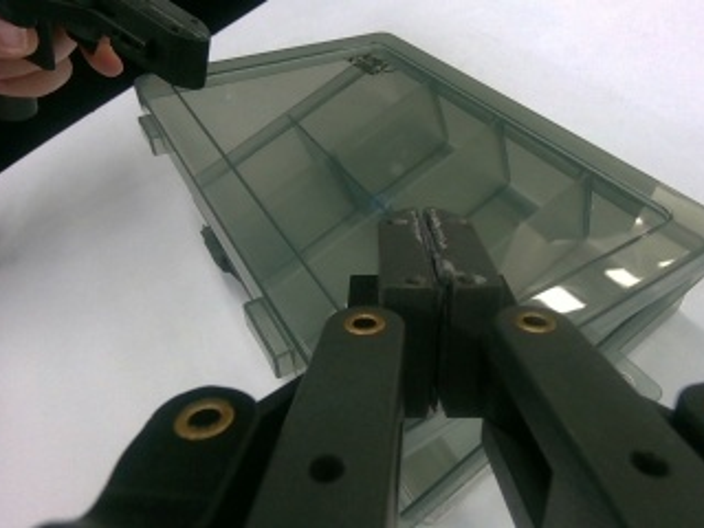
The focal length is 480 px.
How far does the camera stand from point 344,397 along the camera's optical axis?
0.061 meters

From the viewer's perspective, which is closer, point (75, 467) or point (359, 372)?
point (359, 372)

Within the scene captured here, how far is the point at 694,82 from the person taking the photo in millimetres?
227

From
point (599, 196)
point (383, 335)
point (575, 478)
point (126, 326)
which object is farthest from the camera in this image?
point (126, 326)

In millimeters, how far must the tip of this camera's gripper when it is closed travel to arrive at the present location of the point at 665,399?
113

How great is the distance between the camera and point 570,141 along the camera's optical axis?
0.182 meters

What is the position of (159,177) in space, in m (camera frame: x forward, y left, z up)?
(0.347, 0.134, 0.061)

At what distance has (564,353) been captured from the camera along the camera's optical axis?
0.217 feet

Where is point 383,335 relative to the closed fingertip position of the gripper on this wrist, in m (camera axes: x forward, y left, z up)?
(-0.038, 0.012, -0.005)

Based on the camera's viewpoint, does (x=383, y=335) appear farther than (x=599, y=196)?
No

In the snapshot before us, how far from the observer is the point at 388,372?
0.212 feet

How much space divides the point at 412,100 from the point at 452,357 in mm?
188

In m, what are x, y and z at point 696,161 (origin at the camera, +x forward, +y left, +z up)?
(0.203, -0.155, 0.046)

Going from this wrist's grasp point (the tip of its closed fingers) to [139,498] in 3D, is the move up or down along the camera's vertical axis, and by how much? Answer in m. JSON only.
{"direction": "down", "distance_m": 0.017}

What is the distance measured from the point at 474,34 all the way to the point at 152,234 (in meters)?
0.246

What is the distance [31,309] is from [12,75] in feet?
0.485

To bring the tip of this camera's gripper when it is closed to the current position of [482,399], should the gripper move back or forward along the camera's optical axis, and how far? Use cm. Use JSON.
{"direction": "back", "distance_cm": 2.9}

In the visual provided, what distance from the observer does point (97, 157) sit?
0.394 m

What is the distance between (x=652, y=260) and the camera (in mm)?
146

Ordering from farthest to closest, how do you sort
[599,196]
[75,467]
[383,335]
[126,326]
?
[126,326] > [75,467] > [599,196] > [383,335]

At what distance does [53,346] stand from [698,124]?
1.191 ft

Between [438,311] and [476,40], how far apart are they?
0.277 meters

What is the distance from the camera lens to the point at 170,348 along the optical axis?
0.254 m

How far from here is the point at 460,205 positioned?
0.224 metres

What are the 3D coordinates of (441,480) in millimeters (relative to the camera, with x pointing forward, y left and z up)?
(130, -25, -60)

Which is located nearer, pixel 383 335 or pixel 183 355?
pixel 383 335

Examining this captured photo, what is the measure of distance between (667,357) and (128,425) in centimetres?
23.7
